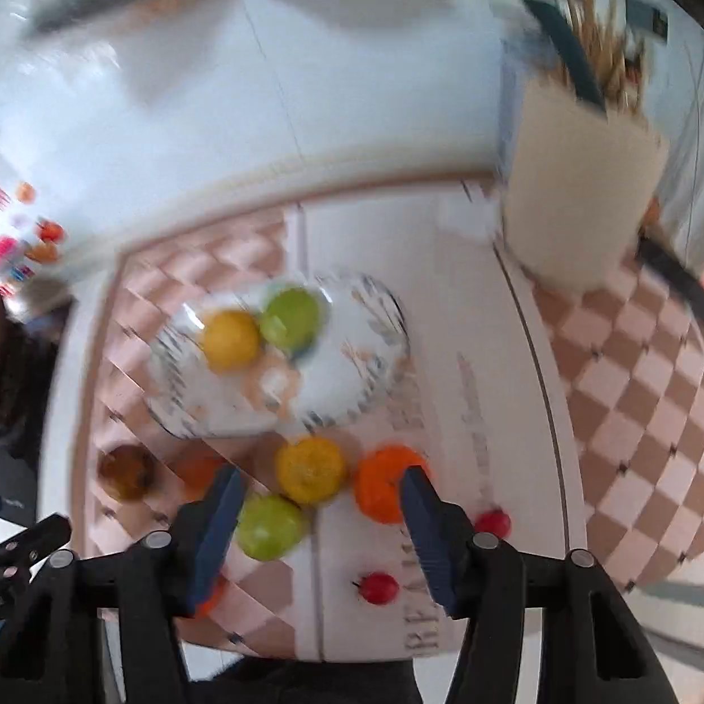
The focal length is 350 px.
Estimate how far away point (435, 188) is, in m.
0.393
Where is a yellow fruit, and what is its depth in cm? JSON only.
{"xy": [310, 469], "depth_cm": 25.6}
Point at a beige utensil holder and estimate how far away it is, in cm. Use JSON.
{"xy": [576, 247], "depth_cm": 24.8}
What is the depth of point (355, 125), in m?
0.352
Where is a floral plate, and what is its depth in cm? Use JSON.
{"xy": [332, 382], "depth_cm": 32.1}
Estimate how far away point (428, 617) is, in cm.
23.3
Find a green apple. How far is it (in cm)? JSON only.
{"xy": [272, 525], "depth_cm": 25.1}
